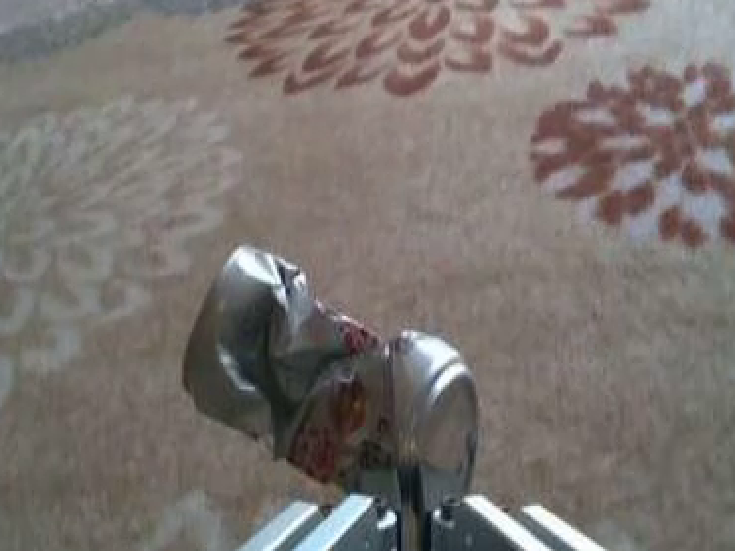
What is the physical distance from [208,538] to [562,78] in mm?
411

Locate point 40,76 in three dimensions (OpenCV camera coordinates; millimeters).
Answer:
(-439, -201, 862)

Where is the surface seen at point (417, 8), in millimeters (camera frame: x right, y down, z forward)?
(58, -233, 746)

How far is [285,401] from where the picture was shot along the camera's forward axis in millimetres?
186

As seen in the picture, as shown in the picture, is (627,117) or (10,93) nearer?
(627,117)

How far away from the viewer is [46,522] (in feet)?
1.018

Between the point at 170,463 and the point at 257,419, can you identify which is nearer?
the point at 257,419

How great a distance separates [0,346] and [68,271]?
6.9 cm

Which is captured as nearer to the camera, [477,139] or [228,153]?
[477,139]

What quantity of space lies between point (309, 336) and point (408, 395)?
3.2cm

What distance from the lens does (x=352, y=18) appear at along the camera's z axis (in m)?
0.771

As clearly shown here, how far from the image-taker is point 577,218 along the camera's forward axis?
40.0cm

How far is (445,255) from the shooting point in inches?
15.68

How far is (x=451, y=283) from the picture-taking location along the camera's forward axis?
378mm

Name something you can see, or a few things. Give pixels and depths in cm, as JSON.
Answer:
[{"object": "foil ball", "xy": [277, 362], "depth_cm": 18.6}]

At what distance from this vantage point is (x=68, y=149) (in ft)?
2.149

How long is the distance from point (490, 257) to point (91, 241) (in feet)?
1.032

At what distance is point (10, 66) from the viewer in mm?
936
